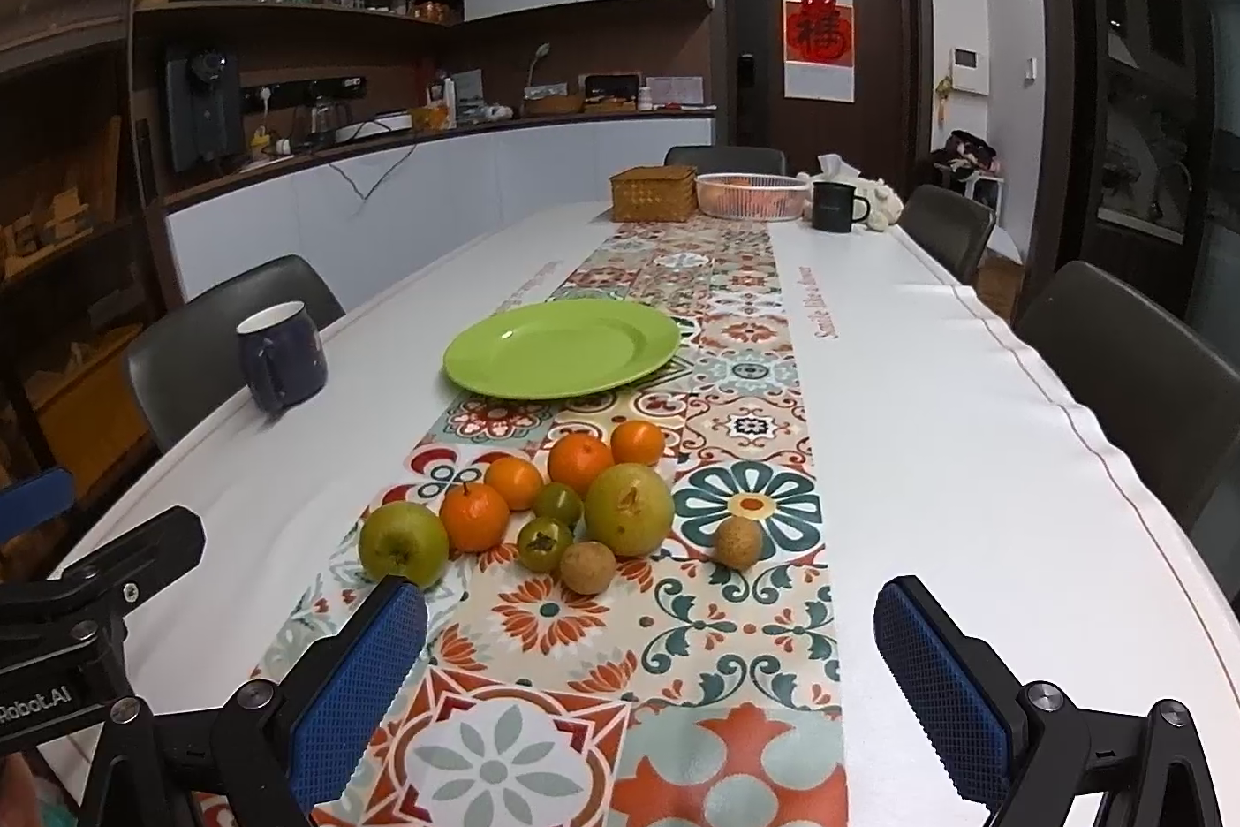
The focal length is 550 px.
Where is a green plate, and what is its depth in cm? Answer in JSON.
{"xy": [562, 348], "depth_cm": 51.1}
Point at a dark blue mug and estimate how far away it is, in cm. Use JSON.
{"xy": [282, 352], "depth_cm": 42.2}
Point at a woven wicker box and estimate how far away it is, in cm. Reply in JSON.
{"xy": [645, 193], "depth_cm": 103.4}
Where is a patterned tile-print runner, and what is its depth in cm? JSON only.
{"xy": [621, 771], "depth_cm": 18.3}
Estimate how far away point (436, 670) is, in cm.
22.3
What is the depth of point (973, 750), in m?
0.06
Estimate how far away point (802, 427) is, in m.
0.39
